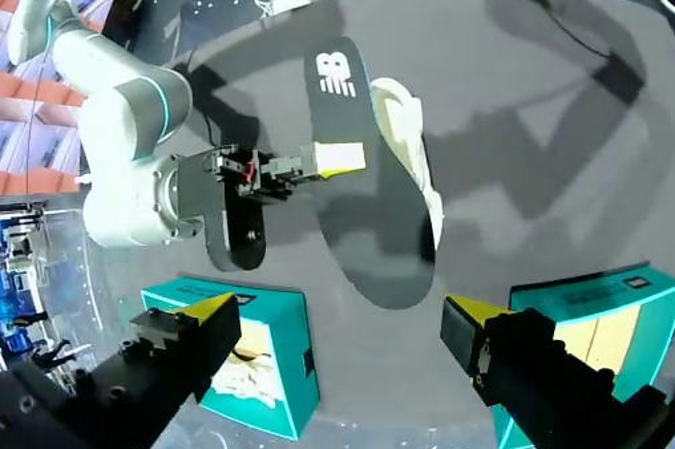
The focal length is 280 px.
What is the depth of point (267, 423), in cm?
43.2
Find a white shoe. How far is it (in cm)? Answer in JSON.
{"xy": [396, 106], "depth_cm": 39.9}
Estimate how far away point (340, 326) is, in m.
0.514
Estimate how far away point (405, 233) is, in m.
0.219
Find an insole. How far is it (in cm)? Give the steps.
Pixel: (372, 211)
Edge pixels: (315, 198), (399, 161)
Apparent span = sqrt((399 - 315)**2 + (198 - 161)**2) = 92 px
Real span ~ 7.6 cm
Depth = focal length * real span / apparent span = 280 * 7.6 / 92 = 23.1 cm
